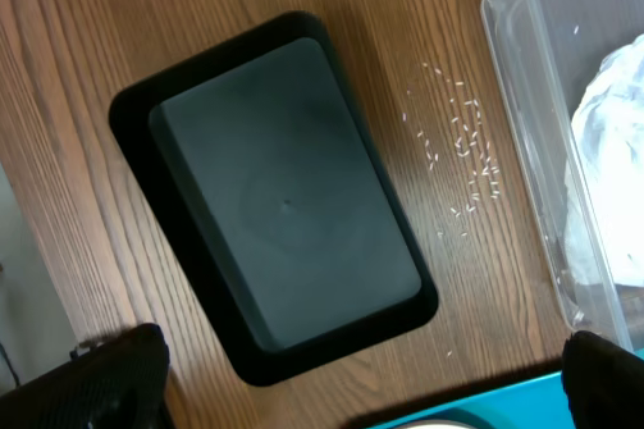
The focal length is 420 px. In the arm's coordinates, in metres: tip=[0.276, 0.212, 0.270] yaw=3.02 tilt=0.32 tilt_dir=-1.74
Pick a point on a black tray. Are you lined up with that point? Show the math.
Black tray: pixel (240, 129)
Going straight down, the gripper lands at: (361, 196)
Offset right in the image ≈ -0.106 m
Offset up in the image ≈ 0.058 m
Image right, in the arm's axes = (cos(yaw), sin(yaw)) = (cos(3.02), sin(3.02)) = (-0.993, 0.121)
Image up, in the arm's axes = (-sin(yaw), cos(yaw)) = (-0.121, -0.993)
Move = offset right · image right + offset up · image up = -0.106 · (-0.993, 0.121) + 0.058 · (-0.121, -0.993) = (0.098, -0.070) m
Target = tip + move = (0.276, 0.212) + (0.098, -0.070) = (0.374, 0.142) m
Length of the move = √(0.098² + (-0.070)²) = 0.120 m
Lined up (within 0.02 m)? 0.120 ≥ 0.02, so no
